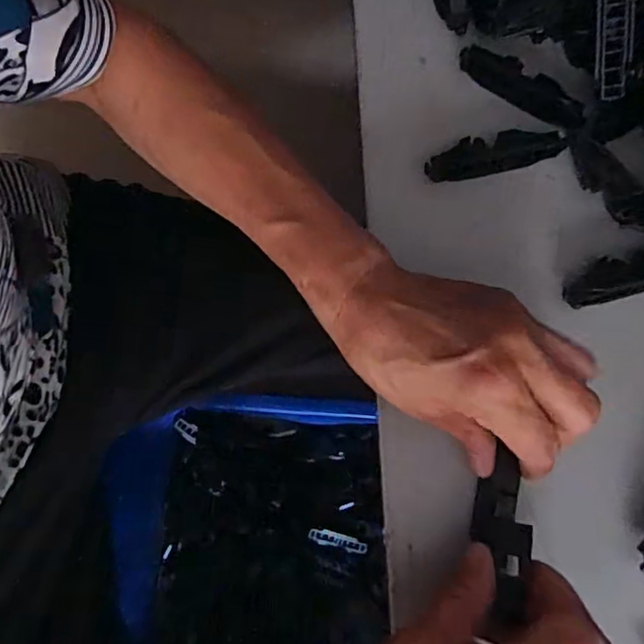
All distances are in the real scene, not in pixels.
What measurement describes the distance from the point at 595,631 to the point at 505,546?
2.00 inches

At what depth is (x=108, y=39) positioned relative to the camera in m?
0.29

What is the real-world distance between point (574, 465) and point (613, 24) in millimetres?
240

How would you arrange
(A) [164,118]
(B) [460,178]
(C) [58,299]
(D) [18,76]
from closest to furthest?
(D) [18,76] < (A) [164,118] < (B) [460,178] < (C) [58,299]

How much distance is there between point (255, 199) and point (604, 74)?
211 mm

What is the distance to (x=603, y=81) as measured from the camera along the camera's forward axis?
1.028 ft

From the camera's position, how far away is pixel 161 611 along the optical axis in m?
0.74

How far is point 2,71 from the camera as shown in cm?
25.0

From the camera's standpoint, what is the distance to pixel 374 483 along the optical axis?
73.6cm

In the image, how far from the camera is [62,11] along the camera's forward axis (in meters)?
0.25

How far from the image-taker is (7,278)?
0.841 feet

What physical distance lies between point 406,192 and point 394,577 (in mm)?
204

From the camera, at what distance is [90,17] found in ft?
0.89

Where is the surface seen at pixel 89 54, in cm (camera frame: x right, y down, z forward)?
(-11.9, -13.8, 28.4)

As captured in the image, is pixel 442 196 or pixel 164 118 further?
pixel 442 196

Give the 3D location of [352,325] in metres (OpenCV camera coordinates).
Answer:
(0.015, 0.000, 0.271)

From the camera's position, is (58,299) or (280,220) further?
(58,299)

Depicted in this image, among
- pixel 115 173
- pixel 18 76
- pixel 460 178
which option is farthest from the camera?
pixel 115 173

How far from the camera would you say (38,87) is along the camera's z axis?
0.28 meters

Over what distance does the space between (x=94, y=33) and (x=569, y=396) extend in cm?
28.4

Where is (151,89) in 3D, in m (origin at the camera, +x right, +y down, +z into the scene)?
(-0.088, -0.122, 0.290)

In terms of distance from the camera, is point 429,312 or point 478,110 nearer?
point 429,312

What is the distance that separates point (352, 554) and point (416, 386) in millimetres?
548
